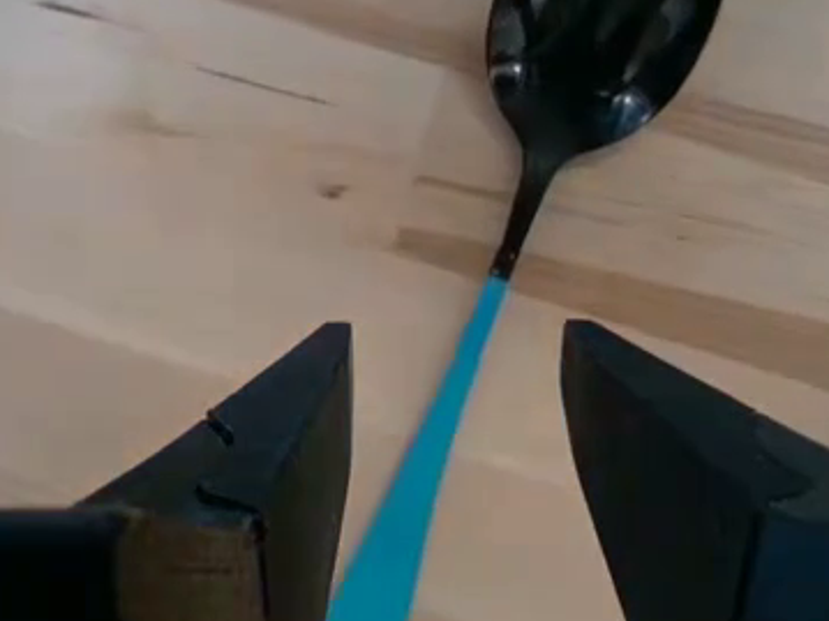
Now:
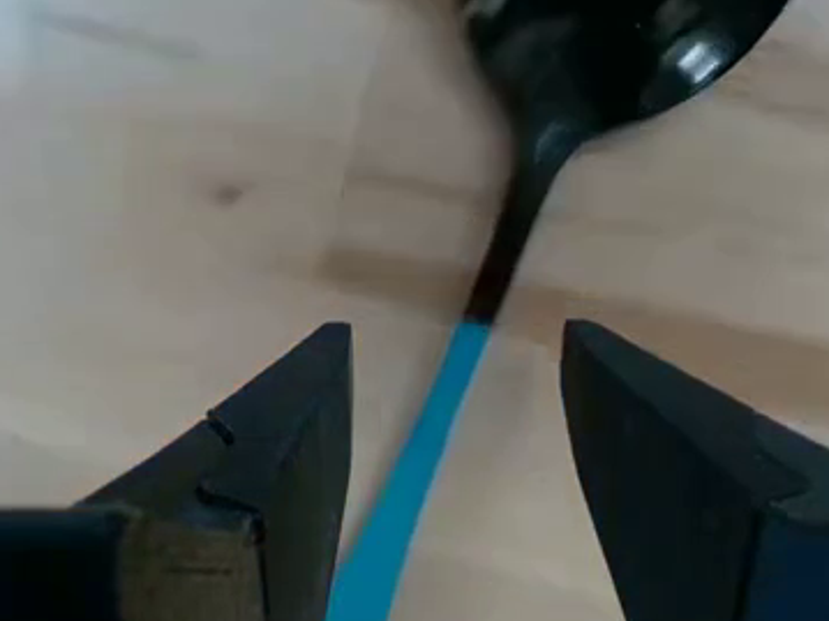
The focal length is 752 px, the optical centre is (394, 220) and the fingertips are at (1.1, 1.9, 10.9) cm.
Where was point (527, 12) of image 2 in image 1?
[530, 75]
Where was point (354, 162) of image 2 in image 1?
[418, 172]
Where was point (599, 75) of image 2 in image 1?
[577, 116]
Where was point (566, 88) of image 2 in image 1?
[556, 125]
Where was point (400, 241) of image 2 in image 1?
[445, 225]
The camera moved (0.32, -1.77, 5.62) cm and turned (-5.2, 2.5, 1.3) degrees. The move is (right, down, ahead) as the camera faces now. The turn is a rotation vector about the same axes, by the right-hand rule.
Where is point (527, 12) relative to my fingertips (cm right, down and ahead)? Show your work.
Match in image 1: (530, 75)
Lens distortion: small
With the camera's turn undone = (530, 75) rotated by (5.2, -2.5, -1.3) degrees = (495, 1)
Parallax in x = 495 - 527 = -32 px
Pixels from centre = 495 - 394 = 101 px
Depth = (focal length * move right - pixels from centre * move ahead) / parallax = (752 * 0.32 - 101 * 5.62) / (-32) = (240.64 - 567.62) / (-32) = -326.98 / (-32) = 10.2 cm
Right of the camera = (x - centre x) * depth / focal length = (527 - 394) * 10.2 / 752 = 1.8 cm
Down from the camera = (y - centre y) * depth / focal length = (12 - 220) * 10.2 / 752 = -2.8 cm
From the fingertips = (right, down, depth) - fingertips = (1.8, -2.8, 10.2) - (1.1, 1.9, 10.9) = (0.7, -4.7, -0.7) cm
Between the fingers? no
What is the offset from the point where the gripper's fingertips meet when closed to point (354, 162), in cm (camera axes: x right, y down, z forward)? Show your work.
Match in image 1: (418, 172)
Lens distortion: small
With the camera's turn undone = (418, 172) rotated by (5.2, -2.5, -1.3) degrees = (383, 103)
Parallax in y = 103 - 162 = -59 px
Pixels from centre = 103 - 220 = -117 px
Depth = (focal length * move down - pixels from centre * move ahead) / parallax = (752 * (-1.77) - (-117) * 5.62) / (-59) = (-1331.04 - (-657.54)) / (-59) = -673.5 / (-59) = 11.4 cm
Right of the camera = (x - centre x) * depth / focal length = (354 - 394) * 11.4 / 752 = -0.6 cm
Down from the camera = (y - centre y) * depth / focal length = (162 - 220) * 11.4 / 752 = -0.9 cm
From the fingertips = (right, down, depth) - fingertips = (-0.6, -0.9, 11.4) - (1.1, 1.9, 10.9) = (-1.7, -2.8, 0.5) cm
Between the fingers? no
